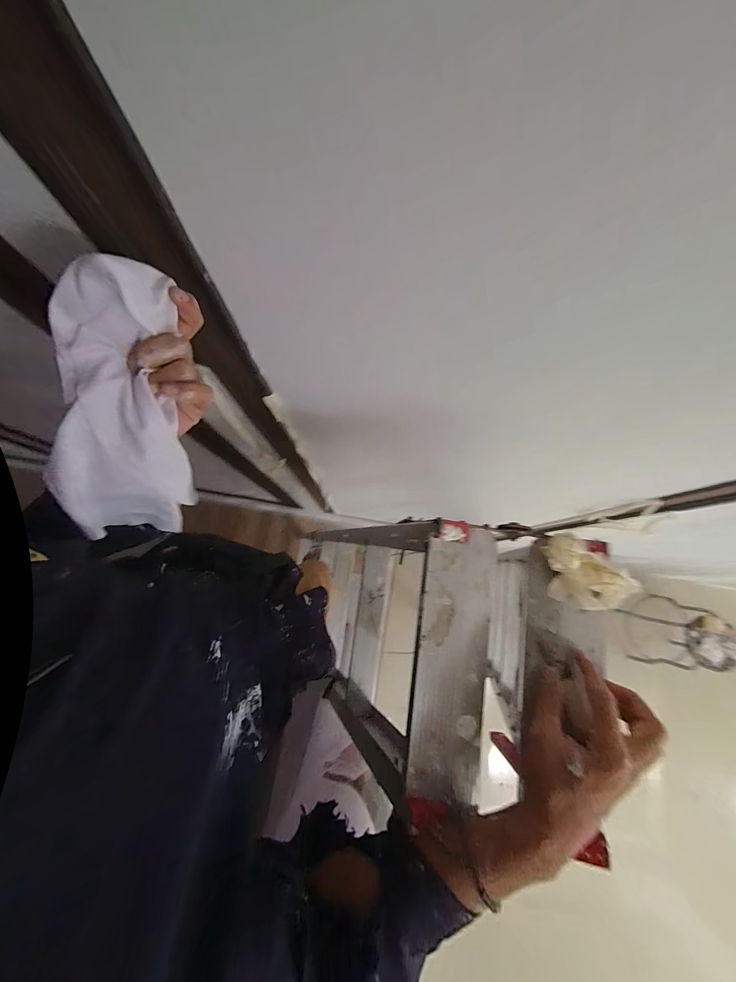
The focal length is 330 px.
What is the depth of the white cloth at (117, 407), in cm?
28.5
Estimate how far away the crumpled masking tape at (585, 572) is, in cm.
34.2
